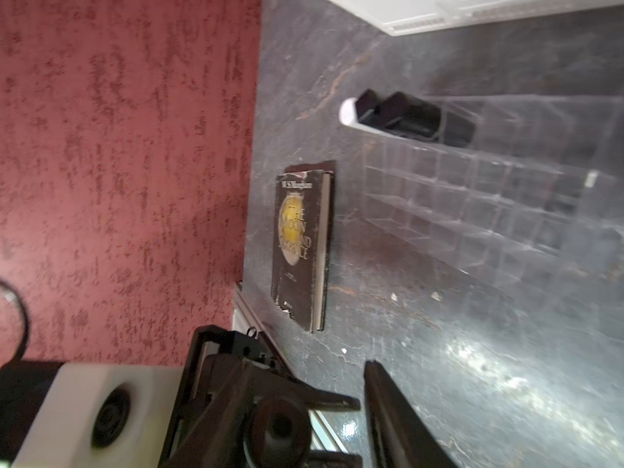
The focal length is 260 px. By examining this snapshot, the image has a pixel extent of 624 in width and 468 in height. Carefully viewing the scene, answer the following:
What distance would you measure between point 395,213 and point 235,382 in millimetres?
233

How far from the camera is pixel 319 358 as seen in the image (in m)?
0.399

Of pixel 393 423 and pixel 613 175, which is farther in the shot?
pixel 613 175

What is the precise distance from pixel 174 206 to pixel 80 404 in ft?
1.950

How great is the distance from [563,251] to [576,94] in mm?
90

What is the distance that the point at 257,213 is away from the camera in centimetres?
59.7

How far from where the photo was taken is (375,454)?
85mm

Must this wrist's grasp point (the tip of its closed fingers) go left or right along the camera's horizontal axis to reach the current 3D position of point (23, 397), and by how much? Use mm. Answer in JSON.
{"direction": "left", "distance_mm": 93}

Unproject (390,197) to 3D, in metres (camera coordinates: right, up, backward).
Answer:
(0.084, 0.036, -0.281)

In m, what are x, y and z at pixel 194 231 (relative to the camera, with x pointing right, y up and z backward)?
(-0.296, 0.007, -0.655)

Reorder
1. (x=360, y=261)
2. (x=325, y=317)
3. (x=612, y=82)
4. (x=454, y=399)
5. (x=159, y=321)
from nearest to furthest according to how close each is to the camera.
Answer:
1. (x=612, y=82)
2. (x=454, y=399)
3. (x=360, y=261)
4. (x=325, y=317)
5. (x=159, y=321)

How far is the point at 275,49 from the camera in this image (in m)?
0.510

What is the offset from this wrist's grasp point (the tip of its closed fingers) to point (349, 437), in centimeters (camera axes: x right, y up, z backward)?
(5.0, -19.4, -24.6)

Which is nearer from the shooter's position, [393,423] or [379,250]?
[393,423]

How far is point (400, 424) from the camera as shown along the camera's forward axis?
6.8cm

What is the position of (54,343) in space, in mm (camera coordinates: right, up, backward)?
(-554, -220, -552)

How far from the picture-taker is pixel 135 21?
49.6 centimetres

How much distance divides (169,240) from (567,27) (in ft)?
2.288

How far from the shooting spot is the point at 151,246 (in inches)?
23.96

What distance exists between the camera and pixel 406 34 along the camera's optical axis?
10.20 inches

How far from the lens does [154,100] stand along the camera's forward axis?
1.782ft

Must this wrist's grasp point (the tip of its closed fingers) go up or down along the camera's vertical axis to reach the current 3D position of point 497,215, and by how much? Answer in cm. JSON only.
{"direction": "up", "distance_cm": 6.2}

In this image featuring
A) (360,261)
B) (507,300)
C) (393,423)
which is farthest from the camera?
(360,261)

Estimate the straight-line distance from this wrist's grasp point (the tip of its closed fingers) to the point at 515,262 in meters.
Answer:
0.176

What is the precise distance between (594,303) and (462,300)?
0.076 metres

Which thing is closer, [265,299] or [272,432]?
[272,432]

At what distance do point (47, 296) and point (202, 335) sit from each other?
594 mm
